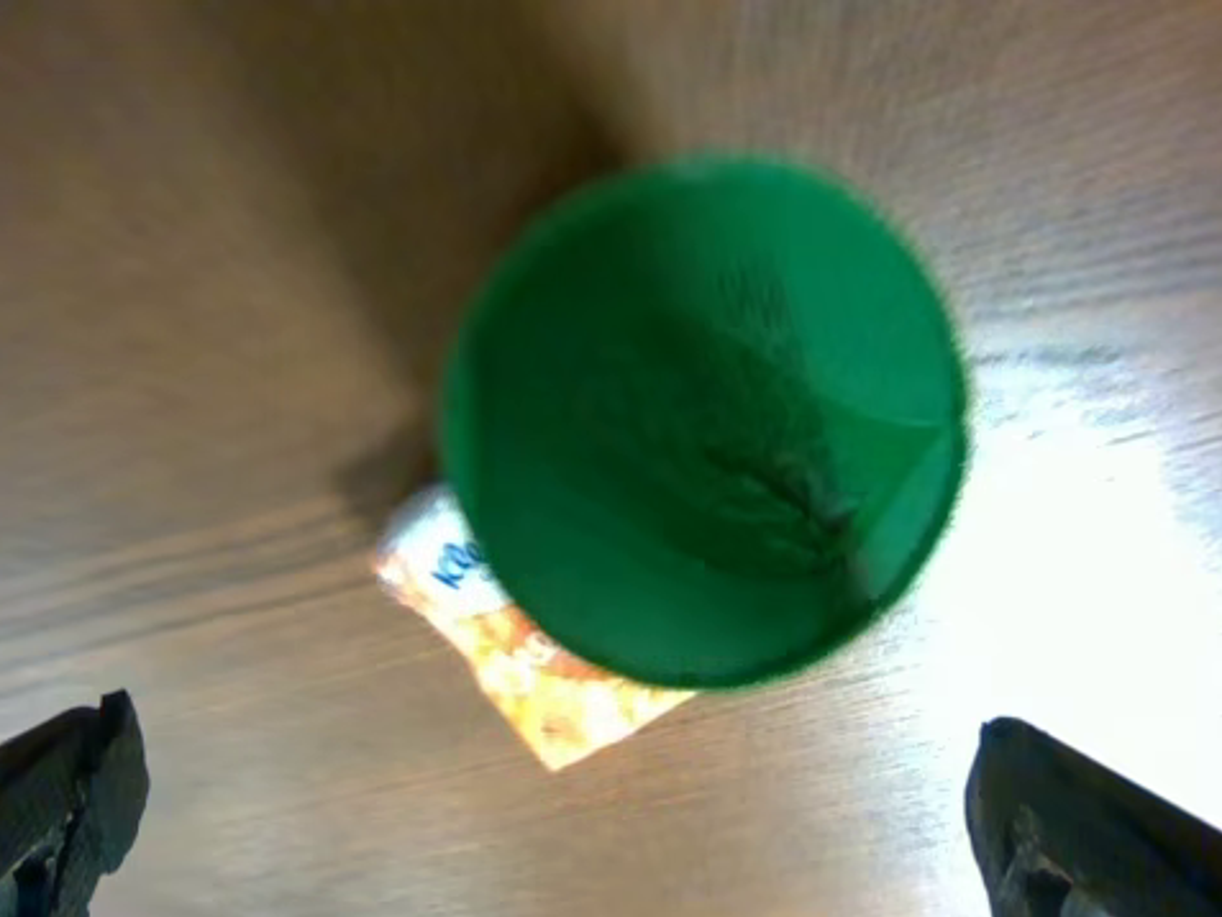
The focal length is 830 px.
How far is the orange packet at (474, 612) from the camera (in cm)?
20.2
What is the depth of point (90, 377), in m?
0.193
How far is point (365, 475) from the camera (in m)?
0.202
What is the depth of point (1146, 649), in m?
0.216
